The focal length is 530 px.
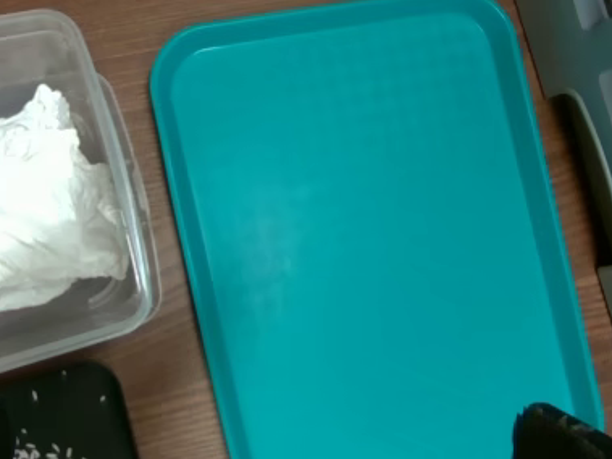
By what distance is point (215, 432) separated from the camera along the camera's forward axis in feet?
1.262

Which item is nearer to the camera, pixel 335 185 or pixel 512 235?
pixel 335 185

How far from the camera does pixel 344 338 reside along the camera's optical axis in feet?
1.349

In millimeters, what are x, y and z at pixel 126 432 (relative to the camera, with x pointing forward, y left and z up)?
(365, 129, -146)

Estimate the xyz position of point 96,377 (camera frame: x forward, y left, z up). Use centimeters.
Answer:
(36.2, 15.0, -10.6)

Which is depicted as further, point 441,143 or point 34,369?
point 441,143

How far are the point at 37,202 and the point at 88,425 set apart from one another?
16.1 centimetres

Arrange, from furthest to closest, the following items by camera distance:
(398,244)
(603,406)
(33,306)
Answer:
(603,406), (398,244), (33,306)

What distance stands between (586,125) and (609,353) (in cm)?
19.7

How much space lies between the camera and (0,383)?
0.349 m

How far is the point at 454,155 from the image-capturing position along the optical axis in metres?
0.446

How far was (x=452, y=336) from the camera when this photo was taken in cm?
43.4

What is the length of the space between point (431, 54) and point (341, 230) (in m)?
0.168

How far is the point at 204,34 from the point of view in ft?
1.287

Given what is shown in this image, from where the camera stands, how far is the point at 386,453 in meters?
0.413

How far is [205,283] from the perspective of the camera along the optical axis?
385 mm

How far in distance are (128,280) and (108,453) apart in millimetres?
124

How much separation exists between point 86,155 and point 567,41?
0.387 meters

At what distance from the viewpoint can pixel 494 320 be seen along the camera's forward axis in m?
0.444

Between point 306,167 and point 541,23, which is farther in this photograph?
point 541,23

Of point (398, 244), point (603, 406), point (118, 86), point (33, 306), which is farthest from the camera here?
point (603, 406)

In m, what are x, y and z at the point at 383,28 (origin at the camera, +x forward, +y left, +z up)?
(0.438, -0.063, 0.165)

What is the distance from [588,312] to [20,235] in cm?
45.7
